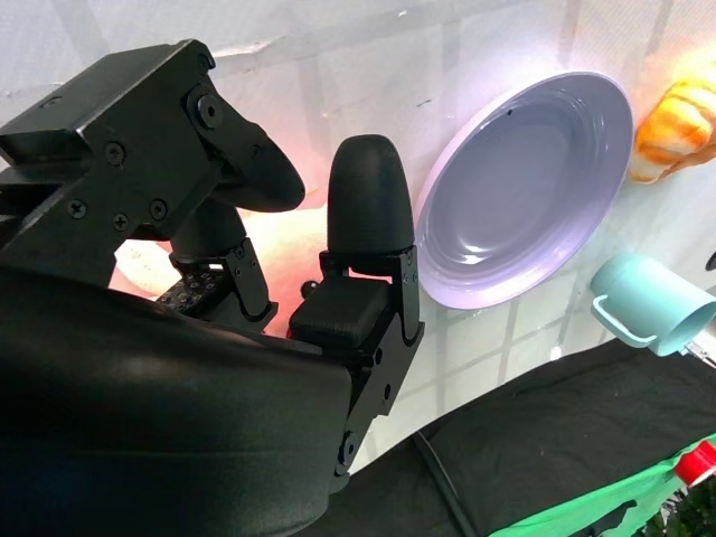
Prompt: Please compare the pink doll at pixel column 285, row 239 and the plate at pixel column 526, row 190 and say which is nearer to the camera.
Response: The pink doll

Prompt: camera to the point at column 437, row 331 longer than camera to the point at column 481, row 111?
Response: Yes

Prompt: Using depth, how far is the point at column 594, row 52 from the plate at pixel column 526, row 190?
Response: Roughly 10.7 cm

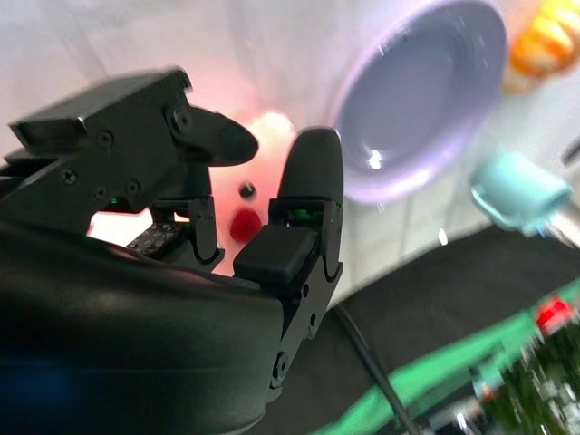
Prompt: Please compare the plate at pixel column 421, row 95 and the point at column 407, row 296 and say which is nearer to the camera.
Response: The plate at pixel column 421, row 95

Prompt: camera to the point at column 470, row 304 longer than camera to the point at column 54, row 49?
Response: Yes

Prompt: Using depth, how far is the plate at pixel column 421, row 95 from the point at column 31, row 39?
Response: Roughly 30.8 cm

